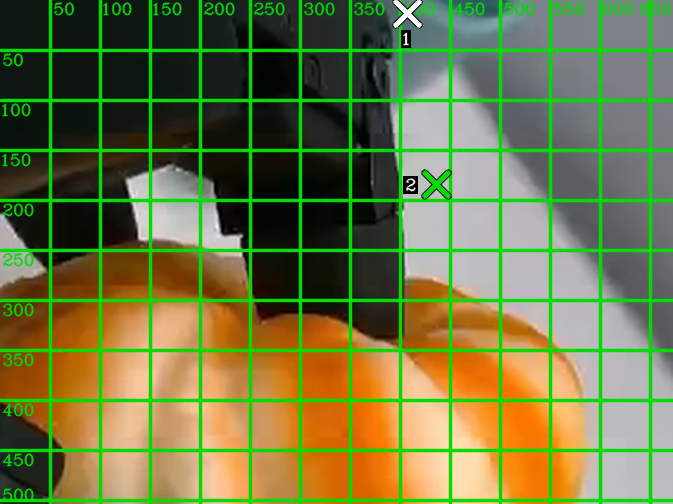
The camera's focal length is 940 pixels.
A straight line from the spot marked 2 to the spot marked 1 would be 14.2 cm long.
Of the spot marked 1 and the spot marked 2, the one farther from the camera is the spot marked 2.
